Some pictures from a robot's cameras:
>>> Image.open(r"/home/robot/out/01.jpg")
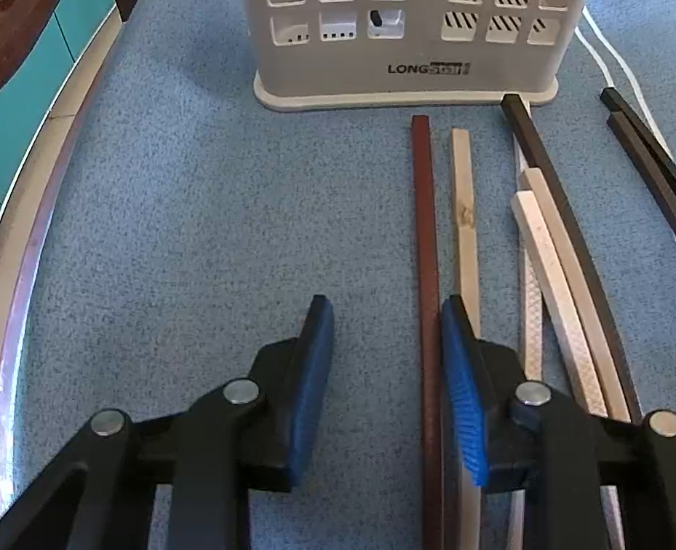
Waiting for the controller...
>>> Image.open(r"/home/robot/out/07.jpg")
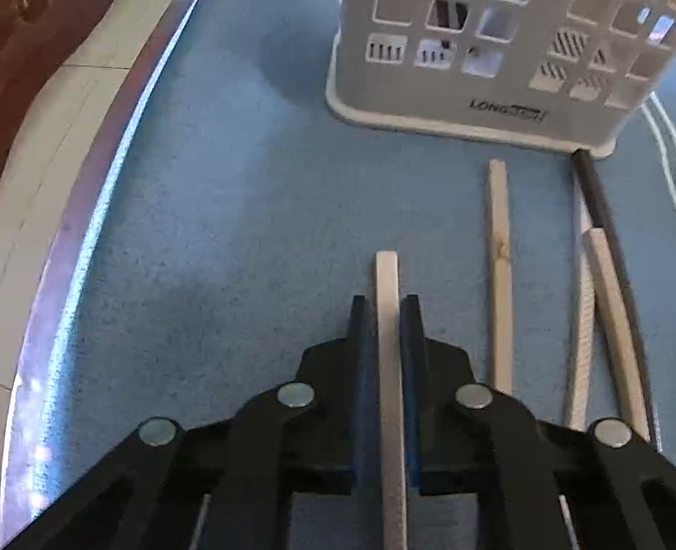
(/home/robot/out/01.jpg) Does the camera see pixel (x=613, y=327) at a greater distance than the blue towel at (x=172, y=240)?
no
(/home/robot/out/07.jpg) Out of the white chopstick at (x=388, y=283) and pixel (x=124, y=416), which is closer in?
Pixel (x=124, y=416), it seems.
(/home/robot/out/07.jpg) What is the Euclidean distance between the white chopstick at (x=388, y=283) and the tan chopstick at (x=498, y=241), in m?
Roughly 0.042 m.
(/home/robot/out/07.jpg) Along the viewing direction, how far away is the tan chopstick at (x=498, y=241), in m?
Estimated at 0.144 m.
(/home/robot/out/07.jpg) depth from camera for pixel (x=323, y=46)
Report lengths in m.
I'd say 0.172 m.
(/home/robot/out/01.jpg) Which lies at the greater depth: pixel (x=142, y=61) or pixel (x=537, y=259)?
Pixel (x=142, y=61) is more distant.
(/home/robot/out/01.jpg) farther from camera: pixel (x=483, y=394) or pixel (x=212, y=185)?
I think pixel (x=212, y=185).
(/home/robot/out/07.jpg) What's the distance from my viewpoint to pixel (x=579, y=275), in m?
I'd say 0.142 m.
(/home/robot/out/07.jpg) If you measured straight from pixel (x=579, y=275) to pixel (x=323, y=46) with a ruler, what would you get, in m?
About 0.138 m apart.
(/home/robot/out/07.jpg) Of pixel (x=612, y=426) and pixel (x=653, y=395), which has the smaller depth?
Pixel (x=612, y=426) is the nearer one.
